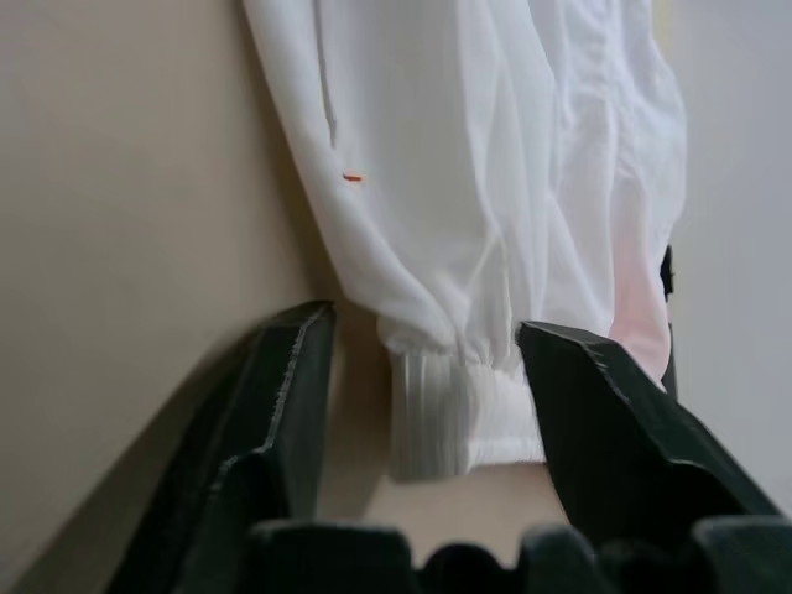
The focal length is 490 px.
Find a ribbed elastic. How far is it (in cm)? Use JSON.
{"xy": [463, 415], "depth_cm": 10.7}
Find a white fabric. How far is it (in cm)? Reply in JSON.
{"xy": [479, 98], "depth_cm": 11.7}
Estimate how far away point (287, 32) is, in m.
0.087
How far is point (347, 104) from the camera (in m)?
0.101
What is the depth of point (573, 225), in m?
0.183
